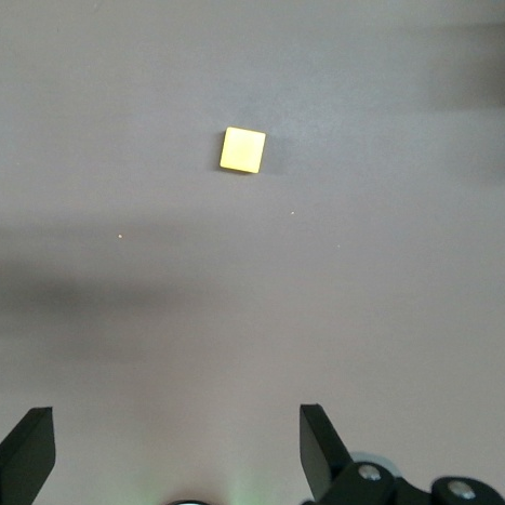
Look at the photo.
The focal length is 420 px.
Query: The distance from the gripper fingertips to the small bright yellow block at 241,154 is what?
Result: approx. 0.412 m
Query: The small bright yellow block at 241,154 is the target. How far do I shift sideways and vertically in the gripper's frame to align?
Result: 0.060 m right, 0.151 m up
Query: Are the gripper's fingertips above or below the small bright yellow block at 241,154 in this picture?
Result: below
